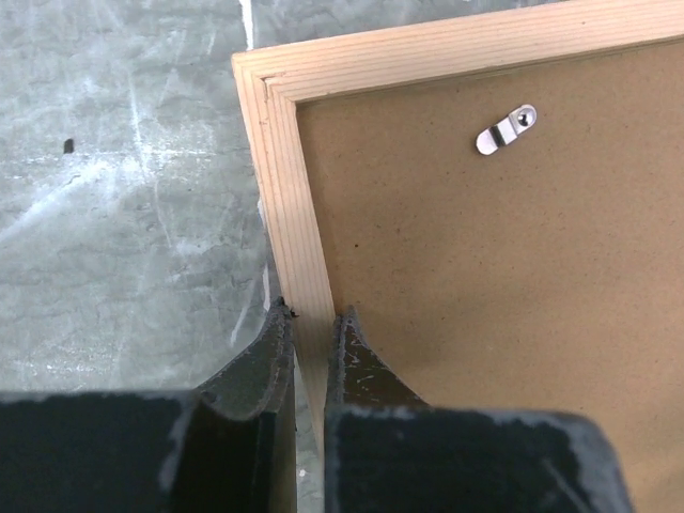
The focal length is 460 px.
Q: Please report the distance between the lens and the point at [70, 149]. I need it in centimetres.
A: The camera is 13.7 centimetres from the point at [70, 149].
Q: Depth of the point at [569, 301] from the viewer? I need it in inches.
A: It's about 6.6 inches away.
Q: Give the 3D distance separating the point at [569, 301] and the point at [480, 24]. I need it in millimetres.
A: About 101 millimetres, straight-line.
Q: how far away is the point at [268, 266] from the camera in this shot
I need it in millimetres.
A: Estimated at 155 millimetres.
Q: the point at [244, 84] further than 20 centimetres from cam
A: no
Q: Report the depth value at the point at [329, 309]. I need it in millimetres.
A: Close to 141 millimetres.
